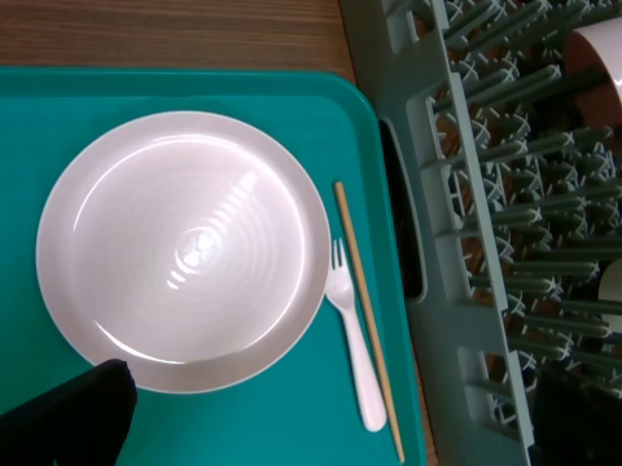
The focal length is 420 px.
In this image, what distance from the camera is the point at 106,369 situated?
8.9 centimetres

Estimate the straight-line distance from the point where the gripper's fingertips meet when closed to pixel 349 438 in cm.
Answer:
27.2

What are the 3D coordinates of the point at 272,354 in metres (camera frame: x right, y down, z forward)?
(-0.027, 0.085, 0.298)

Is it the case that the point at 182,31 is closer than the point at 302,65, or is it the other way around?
the point at 182,31

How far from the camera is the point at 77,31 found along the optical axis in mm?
289

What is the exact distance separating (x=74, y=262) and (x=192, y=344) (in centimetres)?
9.1

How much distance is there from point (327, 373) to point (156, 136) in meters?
0.214

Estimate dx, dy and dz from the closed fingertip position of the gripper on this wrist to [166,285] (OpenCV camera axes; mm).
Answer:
(-102, 1, 195)

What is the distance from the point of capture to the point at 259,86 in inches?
12.63

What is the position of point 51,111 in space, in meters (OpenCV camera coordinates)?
(-0.166, -0.078, 0.278)

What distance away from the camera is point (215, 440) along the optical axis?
0.299m

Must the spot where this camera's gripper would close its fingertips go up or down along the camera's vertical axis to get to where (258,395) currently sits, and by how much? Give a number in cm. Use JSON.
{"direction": "down", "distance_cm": 8.5}

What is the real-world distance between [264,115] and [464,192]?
160mm

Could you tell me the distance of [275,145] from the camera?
307mm

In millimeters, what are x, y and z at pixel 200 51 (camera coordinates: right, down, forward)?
(-82, -135, 316)

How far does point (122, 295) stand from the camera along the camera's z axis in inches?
11.00

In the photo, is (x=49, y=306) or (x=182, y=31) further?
(x=182, y=31)

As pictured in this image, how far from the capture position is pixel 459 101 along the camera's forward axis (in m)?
0.266

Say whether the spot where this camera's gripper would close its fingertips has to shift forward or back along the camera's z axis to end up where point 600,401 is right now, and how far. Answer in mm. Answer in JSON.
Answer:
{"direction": "back", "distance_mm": 23}

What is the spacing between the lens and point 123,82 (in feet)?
0.944

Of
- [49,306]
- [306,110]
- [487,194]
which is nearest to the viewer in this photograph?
[49,306]

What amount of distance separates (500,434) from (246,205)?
0.243m

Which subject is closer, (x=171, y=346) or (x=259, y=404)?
(x=171, y=346)

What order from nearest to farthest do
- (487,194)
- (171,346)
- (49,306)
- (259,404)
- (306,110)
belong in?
(49,306)
(171,346)
(259,404)
(306,110)
(487,194)

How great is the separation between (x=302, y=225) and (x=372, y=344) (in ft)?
0.373

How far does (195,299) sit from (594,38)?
0.366 m

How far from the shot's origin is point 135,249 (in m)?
0.284
